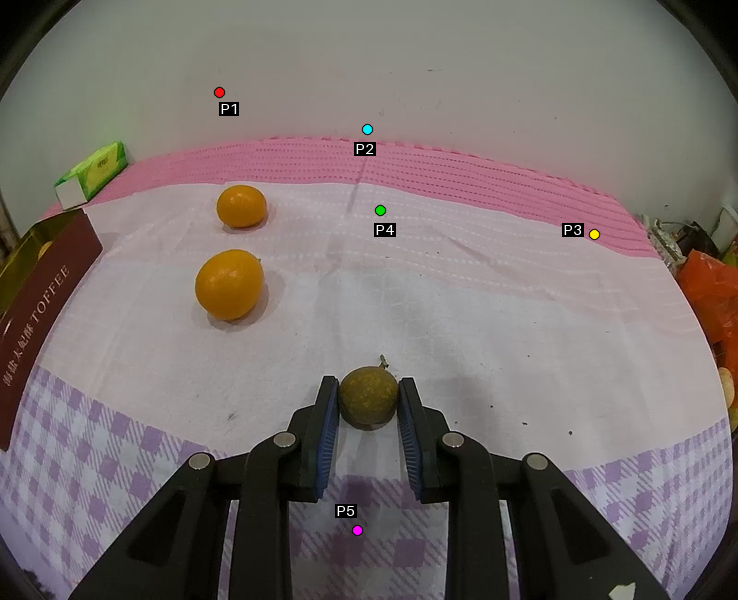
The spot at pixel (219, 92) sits 11.0 in from the camera.
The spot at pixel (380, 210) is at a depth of 8.9 in.
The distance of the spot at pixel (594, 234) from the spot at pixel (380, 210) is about 10.9 in.
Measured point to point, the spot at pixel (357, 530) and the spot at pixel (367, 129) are 16.5 in apart.
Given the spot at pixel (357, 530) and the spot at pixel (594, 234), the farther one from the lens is the spot at pixel (594, 234).
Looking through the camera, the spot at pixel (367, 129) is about 13.1 in away.
